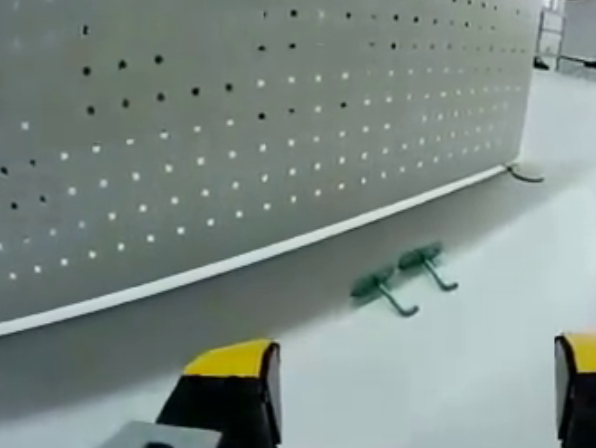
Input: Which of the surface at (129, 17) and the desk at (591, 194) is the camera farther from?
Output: desk at (591, 194)
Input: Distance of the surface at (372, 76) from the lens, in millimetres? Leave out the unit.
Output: 317
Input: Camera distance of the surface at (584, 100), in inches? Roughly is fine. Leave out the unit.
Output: 38
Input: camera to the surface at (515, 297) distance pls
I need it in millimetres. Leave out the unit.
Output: 277
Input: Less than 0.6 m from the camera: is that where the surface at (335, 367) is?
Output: yes
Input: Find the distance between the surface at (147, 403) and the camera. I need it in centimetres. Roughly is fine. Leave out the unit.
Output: 22
